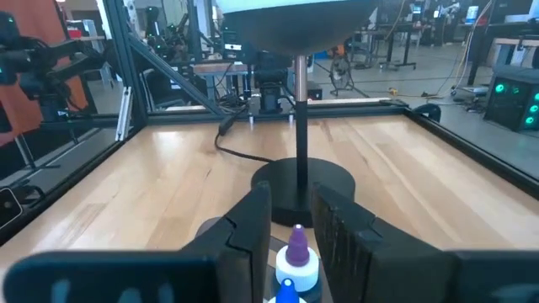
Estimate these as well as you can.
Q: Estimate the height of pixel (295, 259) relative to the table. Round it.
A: Its height is 10 centimetres.
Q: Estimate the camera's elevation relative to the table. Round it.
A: The camera is at 24 centimetres.
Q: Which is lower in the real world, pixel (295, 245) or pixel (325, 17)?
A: Pixel (295, 245) is lower.
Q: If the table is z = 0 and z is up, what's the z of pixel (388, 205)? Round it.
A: It's 0 centimetres up.
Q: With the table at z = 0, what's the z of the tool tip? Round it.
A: The tips are 17 centimetres up.
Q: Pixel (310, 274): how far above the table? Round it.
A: It's 9 centimetres up.
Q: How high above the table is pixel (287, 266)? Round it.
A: It's 10 centimetres up.
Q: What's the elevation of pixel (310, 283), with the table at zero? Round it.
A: Its height is 9 centimetres.
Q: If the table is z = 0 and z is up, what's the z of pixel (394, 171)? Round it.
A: Its height is 0 centimetres.
